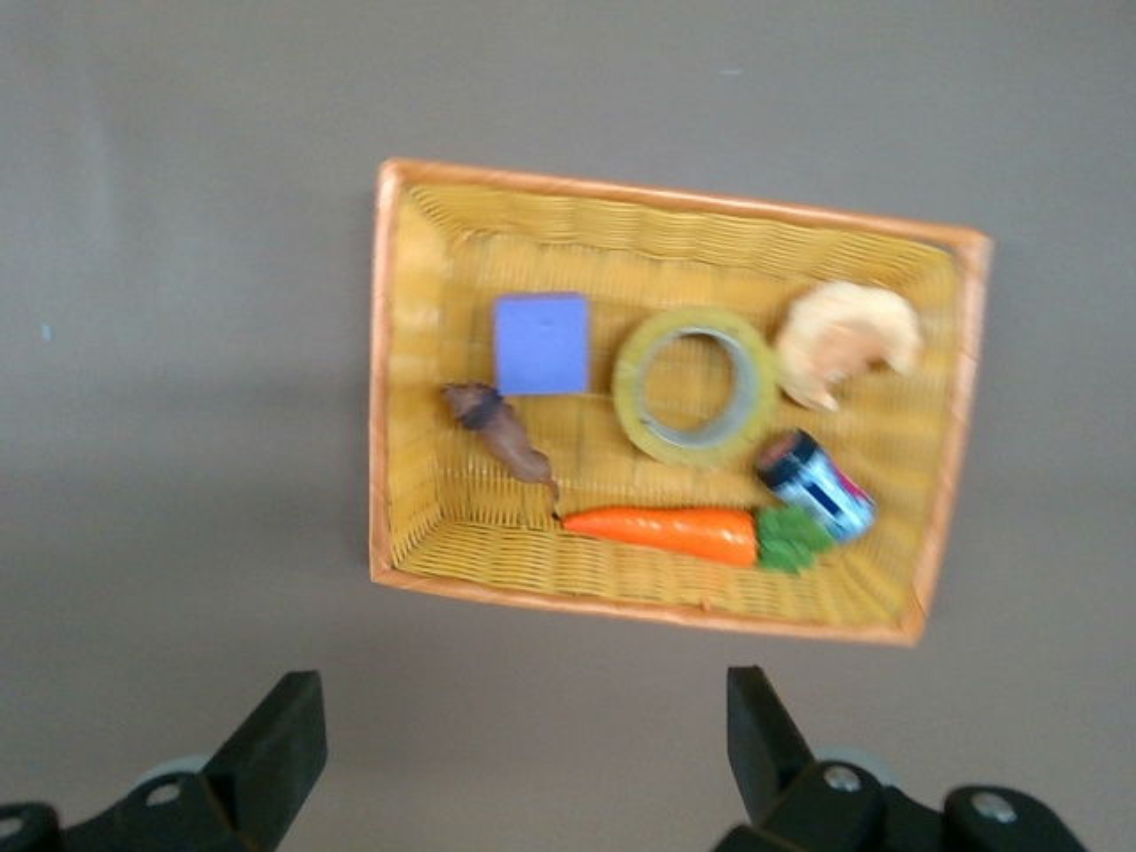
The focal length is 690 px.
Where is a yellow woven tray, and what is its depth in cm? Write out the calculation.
Position in the image: (467, 235)
Opposite edges: (371, 372), (965, 440)
Apparent span = sqrt((965 - 371)^2 + (440 - 372)^2) = 598 px
Real span ≈ 40.0 cm
Distance = focal length * real span / apparent span = 690 * 40.0 / 598 = 46.2 cm
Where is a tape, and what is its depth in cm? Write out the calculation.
Position in the image: (712, 444)
Opposite edges: (613, 386), (774, 386)
Apparent span = 774 - 613 = 161 px
Real span ≈ 11.2 cm
Distance = focal length * real span / apparent span = 690 * 11.2 / 161 = 48.0 cm
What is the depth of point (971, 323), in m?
0.450
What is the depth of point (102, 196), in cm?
49.3
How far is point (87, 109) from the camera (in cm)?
48.5
